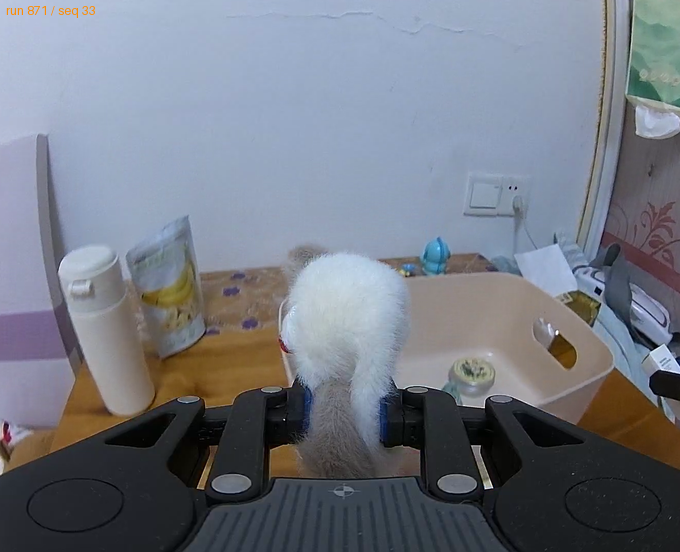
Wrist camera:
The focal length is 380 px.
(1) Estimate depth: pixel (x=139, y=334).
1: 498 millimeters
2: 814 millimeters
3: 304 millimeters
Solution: 1
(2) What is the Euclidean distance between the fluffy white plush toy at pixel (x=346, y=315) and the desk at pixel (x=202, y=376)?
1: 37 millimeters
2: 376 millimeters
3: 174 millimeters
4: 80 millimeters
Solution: 2
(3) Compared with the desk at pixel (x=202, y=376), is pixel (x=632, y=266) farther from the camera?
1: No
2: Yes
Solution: 2
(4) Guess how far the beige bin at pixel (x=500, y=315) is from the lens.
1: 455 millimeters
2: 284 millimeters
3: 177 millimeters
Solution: 1
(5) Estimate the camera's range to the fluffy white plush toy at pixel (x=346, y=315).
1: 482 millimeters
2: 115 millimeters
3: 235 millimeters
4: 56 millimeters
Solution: 2
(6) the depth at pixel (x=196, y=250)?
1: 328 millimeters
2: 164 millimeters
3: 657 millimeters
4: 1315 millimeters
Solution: 3
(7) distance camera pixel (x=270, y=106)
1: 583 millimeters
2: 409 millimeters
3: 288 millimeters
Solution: 1
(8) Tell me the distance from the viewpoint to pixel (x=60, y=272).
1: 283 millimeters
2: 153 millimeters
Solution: 1
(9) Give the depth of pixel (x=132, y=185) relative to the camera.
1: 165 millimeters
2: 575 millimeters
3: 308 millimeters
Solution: 2
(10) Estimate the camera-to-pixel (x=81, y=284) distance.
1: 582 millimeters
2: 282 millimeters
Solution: 2
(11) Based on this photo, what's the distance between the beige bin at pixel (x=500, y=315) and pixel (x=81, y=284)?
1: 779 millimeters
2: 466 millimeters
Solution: 2
